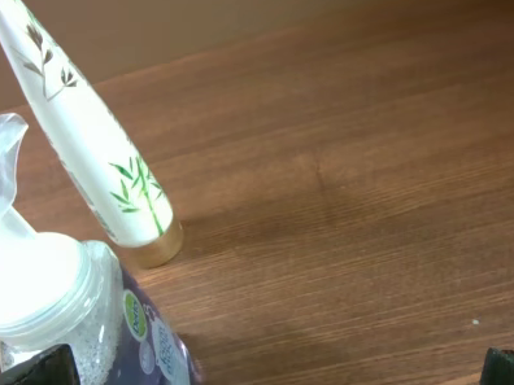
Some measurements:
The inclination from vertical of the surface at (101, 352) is 30°.
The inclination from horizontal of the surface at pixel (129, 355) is 90°.
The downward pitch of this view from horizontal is 40°.
